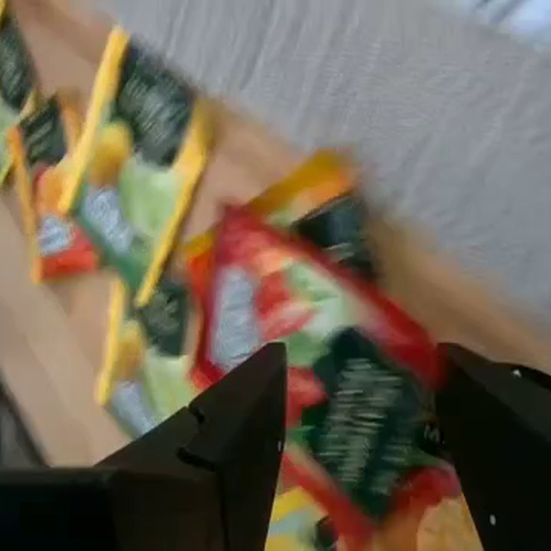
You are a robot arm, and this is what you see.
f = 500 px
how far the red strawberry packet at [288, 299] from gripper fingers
Approximately 2.9 cm.
